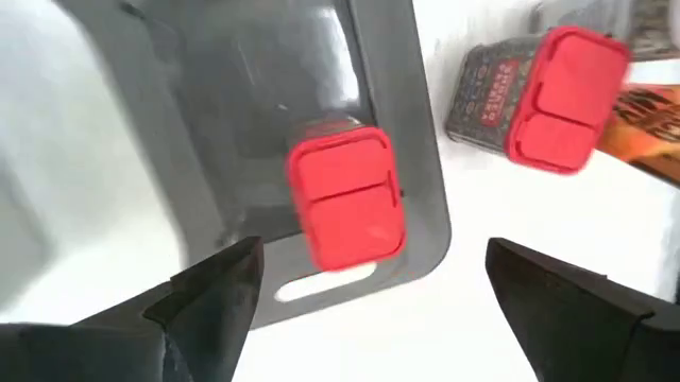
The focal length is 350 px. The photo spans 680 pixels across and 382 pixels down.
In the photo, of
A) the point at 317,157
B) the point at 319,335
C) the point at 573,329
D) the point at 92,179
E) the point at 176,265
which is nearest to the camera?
the point at 573,329

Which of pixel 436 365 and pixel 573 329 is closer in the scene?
pixel 573 329

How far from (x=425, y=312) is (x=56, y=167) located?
292 mm

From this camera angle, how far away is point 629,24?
6.56 inches

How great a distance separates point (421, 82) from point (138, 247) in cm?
23.1

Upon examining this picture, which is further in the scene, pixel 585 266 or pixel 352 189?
pixel 585 266

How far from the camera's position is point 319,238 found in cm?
16.6

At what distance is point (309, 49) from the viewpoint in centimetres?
22.2

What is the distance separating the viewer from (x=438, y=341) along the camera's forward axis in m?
0.305

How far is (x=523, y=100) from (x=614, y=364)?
13.6cm

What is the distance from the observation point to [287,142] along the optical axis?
238 millimetres

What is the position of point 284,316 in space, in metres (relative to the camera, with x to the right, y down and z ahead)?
(-0.047, 0.099, 0.278)

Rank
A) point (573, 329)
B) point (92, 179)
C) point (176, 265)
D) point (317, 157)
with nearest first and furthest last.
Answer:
point (573, 329) → point (317, 157) → point (92, 179) → point (176, 265)

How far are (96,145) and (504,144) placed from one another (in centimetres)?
24.9

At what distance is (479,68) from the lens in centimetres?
21.4

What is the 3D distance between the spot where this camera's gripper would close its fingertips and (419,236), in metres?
0.170

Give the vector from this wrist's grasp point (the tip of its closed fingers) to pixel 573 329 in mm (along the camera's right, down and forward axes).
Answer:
(38, 10, -37)

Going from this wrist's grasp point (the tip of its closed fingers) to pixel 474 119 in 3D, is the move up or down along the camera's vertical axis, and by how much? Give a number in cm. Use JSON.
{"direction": "up", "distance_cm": 6.4}

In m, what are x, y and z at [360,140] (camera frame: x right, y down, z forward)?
(0.008, -0.024, 0.154)

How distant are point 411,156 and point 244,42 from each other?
5.31 inches

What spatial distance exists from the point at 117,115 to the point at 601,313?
0.259 meters

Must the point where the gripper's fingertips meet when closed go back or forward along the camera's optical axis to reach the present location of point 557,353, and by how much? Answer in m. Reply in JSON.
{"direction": "back", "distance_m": 0.032}

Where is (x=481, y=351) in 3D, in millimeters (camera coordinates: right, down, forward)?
(127, 145, 315)

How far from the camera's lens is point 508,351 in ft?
1.045

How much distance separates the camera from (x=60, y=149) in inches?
8.71

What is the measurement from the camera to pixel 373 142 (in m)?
0.155

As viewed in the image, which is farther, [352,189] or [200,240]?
[200,240]
